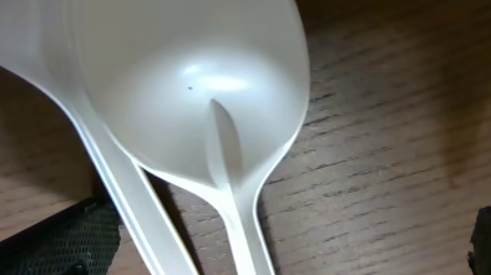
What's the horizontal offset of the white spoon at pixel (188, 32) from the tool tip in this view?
left 1.8 cm
